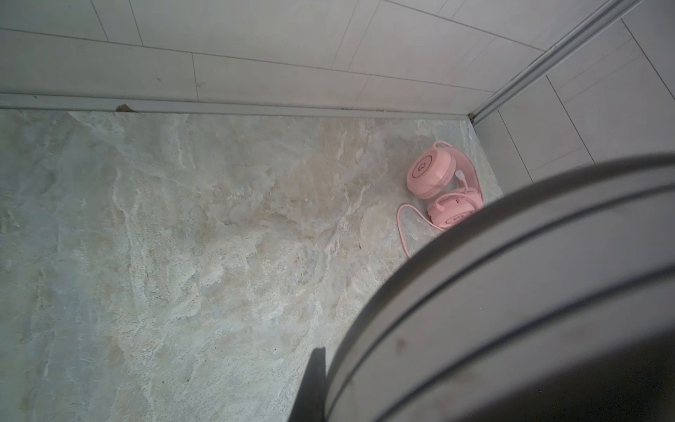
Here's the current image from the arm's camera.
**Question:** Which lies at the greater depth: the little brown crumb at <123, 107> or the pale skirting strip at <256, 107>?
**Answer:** the pale skirting strip

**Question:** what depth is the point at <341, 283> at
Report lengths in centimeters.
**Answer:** 40.9 centimeters

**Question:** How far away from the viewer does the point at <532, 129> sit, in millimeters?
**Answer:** 648 millimeters

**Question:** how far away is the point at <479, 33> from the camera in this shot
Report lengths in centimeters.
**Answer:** 47.5 centimeters

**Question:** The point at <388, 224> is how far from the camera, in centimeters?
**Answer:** 48.6 centimeters

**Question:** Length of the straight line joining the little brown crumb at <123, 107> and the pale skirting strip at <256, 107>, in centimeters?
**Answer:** 20.3 centimeters

